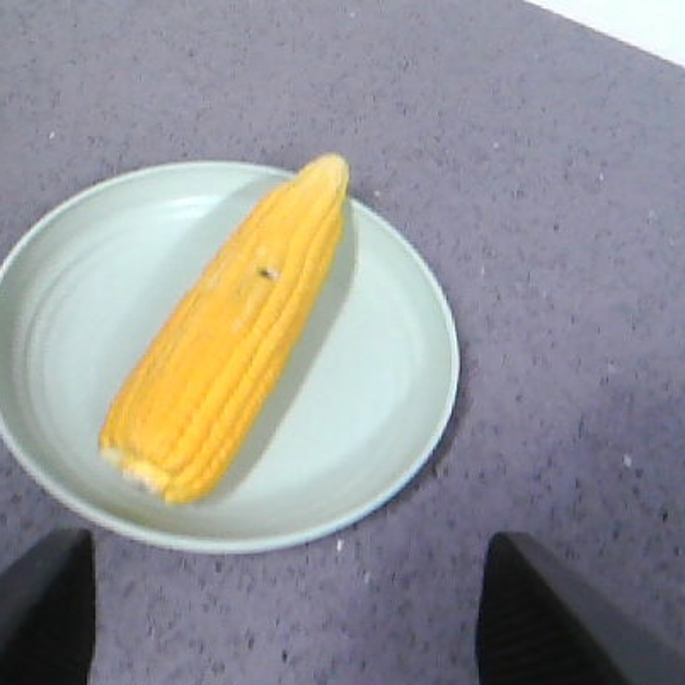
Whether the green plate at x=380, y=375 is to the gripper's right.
yes

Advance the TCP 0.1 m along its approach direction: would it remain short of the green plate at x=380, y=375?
yes

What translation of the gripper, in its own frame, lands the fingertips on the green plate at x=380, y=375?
right 0.037 m; down 0.055 m; forward 0.223 m

